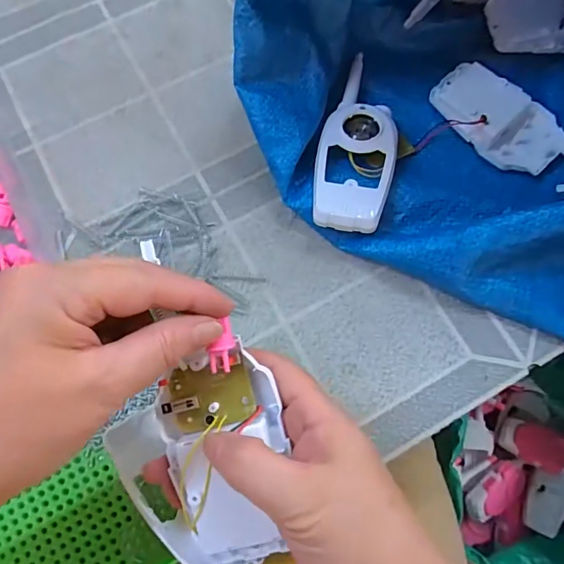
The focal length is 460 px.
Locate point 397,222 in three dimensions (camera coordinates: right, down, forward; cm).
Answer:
(8.9, -4.6, 35.7)

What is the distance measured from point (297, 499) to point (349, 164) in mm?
249

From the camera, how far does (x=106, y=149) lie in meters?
0.390

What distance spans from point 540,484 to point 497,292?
56.2 centimetres

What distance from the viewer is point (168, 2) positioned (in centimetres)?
43.3

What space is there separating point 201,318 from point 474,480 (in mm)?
683

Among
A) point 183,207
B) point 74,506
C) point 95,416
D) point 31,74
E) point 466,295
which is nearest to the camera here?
point 95,416

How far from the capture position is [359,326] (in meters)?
0.346

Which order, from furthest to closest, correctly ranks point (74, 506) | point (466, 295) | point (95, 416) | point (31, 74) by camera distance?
point (31, 74) > point (466, 295) > point (74, 506) > point (95, 416)

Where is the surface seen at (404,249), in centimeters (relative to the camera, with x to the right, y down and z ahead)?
(8.9, -2.4, 33.6)

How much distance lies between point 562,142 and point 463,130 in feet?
0.262

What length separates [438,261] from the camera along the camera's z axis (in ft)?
1.083

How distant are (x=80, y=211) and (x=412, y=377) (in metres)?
0.289

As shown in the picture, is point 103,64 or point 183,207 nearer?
point 183,207

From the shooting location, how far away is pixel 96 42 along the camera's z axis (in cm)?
42.3

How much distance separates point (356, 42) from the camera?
39.7cm

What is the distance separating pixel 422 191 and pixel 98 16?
339mm

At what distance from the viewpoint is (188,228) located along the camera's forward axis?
1.198ft

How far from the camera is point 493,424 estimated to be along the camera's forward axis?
77.6cm

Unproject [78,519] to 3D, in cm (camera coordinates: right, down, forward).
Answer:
(-13.0, 15.2, 29.7)

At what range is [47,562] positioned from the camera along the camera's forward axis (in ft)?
0.952

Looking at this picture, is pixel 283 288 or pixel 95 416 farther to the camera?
pixel 283 288
